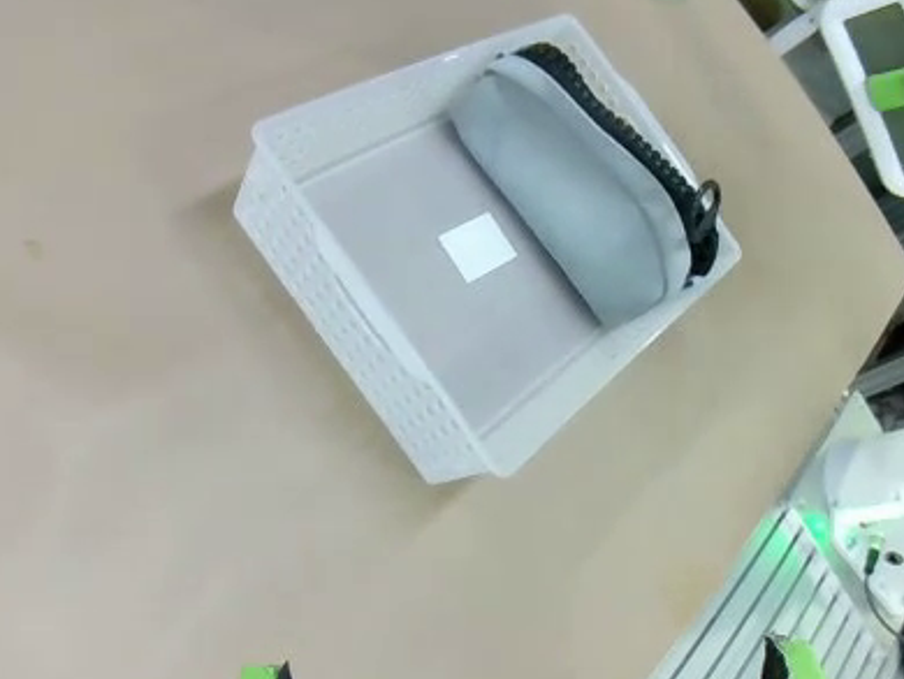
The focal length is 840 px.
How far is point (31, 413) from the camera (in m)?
0.364
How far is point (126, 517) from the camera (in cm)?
37.6
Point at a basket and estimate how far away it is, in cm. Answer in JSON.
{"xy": [358, 174], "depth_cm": 50.2}
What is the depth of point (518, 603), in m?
0.476
